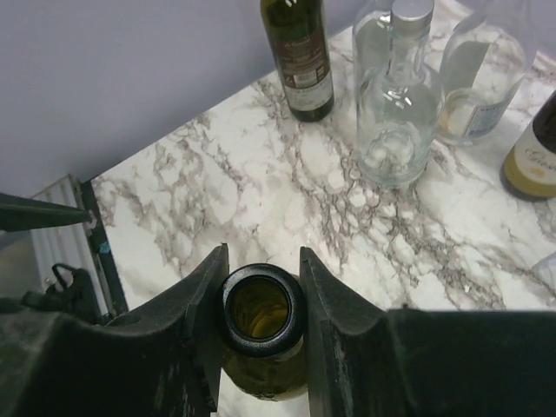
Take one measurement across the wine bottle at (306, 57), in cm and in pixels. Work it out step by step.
Actual size ≈ 6.9 cm
Edge pixels: (276, 62), (328, 55)
Apparent size = √((328 − 276)² + (62 − 55)²) = 52 px
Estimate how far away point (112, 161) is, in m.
0.63
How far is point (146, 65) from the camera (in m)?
0.52
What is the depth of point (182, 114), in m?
0.62
